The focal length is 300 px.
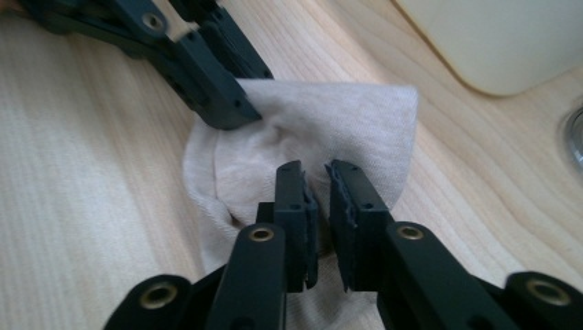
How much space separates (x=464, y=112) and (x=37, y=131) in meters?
0.206

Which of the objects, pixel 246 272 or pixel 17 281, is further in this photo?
pixel 17 281

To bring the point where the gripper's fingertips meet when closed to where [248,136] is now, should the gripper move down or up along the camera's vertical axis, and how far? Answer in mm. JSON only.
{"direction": "up", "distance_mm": 19}

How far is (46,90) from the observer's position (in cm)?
13.8

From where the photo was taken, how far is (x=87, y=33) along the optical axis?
0.295 ft

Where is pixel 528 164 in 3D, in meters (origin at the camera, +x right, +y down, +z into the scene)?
(0.121, -0.001, 0.150)

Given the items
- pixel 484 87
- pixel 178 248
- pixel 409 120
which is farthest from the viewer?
pixel 484 87

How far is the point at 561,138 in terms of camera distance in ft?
0.521

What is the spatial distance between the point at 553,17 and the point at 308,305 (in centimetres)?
14.8

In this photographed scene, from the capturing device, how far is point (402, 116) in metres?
0.093

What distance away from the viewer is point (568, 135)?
0.158 m

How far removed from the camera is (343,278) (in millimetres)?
78

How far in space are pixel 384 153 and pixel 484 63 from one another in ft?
0.343

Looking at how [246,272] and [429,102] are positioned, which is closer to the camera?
[246,272]

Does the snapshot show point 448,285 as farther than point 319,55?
No

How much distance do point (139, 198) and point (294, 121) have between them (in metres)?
0.073

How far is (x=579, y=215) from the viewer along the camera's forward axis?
14.1 centimetres

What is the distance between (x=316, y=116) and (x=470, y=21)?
0.367 feet

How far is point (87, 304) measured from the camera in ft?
0.344

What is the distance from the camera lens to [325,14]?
17.8cm

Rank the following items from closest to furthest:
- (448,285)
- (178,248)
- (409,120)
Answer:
(448,285) → (409,120) → (178,248)

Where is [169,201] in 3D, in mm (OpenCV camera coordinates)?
(-50, 15, 123)

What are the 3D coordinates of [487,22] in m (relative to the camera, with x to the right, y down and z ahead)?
(0.094, -0.068, 0.141)

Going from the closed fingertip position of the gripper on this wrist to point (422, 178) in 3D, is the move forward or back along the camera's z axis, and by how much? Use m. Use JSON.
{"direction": "forward", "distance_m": 0.028}

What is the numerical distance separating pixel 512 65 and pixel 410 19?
0.220ft

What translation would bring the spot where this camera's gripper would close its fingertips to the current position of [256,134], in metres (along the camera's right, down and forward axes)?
(-0.021, -0.020, -0.004)

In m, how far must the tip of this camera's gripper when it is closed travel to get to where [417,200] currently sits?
0.054
